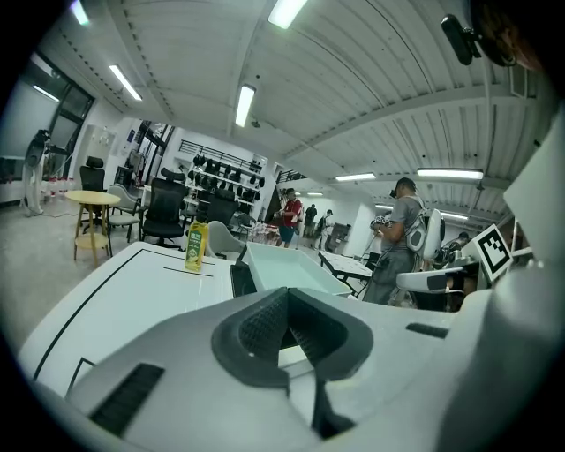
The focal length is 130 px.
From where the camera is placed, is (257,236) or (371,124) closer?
(371,124)

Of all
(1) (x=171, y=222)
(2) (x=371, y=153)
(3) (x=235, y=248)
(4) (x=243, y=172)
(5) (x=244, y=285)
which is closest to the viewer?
(5) (x=244, y=285)

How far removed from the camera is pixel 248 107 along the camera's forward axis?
5.289 feet

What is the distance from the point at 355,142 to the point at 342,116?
0.694 metres

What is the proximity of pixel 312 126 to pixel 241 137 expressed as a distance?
6.941 feet

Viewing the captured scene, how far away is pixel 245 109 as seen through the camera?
1676mm

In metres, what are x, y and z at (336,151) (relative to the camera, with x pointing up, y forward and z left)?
(1.684, 2.745, -1.225)

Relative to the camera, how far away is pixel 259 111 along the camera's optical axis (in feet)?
6.894

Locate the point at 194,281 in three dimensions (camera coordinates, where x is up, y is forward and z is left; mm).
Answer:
(-140, 276, 217)

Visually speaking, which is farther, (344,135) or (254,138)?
(254,138)

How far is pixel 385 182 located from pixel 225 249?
13.033ft

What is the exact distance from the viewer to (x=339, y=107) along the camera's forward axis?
1.516m

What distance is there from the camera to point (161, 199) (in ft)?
4.304

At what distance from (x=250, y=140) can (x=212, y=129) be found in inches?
43.13

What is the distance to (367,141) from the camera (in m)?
2.028

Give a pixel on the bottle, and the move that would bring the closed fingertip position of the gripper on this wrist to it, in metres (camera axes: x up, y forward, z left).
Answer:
(194, 246), offset (-0.004, 0.191, 0.235)

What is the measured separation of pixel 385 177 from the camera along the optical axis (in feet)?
9.368

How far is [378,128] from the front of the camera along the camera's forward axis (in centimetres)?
159.4
